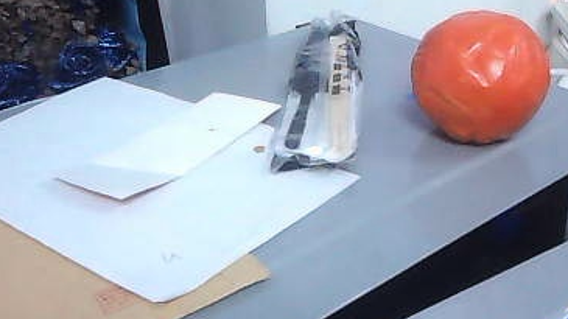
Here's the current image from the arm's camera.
Prompt: Given a 0.03 m finger opening, is the orange @ (x=481, y=73) too wide?
Response: yes

Prompt: To get to the wrapped packet in this view, which way must the orange @ (x=481, y=73) slide, left or right?
Response: left

